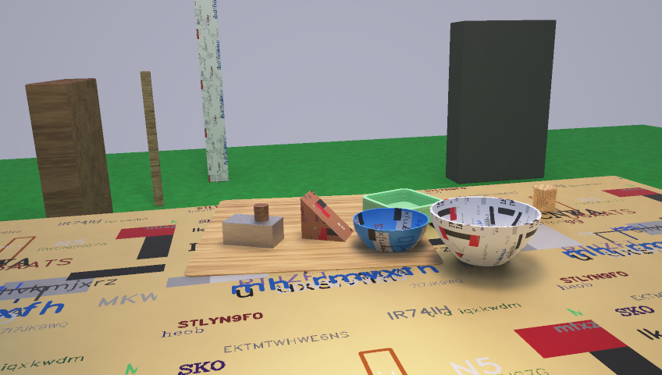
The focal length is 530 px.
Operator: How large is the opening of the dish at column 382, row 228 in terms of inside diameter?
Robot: about 8.6 cm
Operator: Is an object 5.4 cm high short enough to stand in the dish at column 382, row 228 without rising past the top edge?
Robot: no
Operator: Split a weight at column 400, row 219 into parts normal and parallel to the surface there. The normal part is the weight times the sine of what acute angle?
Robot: about 22 deg
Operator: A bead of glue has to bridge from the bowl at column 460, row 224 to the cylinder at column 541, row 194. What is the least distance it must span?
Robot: about 15.5 cm
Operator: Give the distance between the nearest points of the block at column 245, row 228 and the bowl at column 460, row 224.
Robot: about 17.9 cm
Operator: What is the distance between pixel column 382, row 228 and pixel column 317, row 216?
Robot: about 8.6 cm
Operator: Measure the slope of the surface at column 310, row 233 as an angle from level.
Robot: about 90 deg
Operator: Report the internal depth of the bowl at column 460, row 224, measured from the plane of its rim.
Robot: about 4.8 cm
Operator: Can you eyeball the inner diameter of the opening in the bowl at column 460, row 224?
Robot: about 10.9 cm
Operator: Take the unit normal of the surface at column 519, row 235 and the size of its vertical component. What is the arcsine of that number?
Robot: about 17 deg
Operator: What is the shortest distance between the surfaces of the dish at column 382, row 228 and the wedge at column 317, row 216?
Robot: about 1.9 cm
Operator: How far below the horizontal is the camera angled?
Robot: about 14 deg
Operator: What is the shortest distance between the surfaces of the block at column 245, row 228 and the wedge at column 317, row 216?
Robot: about 2.2 cm
